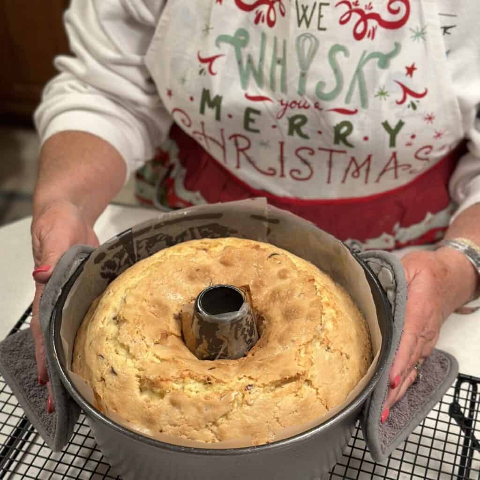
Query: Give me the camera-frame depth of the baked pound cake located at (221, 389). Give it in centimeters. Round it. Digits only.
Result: 65
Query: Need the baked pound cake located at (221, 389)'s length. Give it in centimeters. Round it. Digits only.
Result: 23
